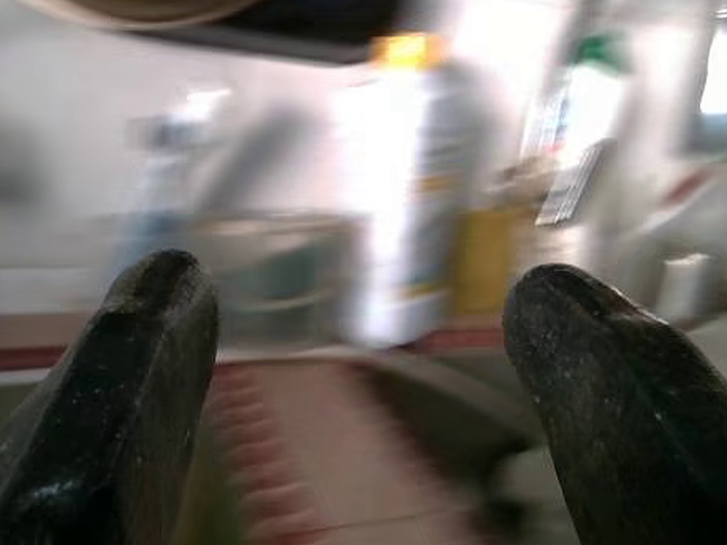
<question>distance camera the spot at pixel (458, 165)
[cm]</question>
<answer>50.4 centimeters</answer>
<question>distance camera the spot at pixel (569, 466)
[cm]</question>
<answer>8.9 centimeters</answer>
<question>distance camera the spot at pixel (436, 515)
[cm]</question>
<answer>32.0 centimeters</answer>
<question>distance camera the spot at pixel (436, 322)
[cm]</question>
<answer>54.8 centimeters</answer>
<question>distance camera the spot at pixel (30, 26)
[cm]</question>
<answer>42.8 centimeters</answer>
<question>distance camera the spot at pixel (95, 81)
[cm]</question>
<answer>45.7 centimeters</answer>
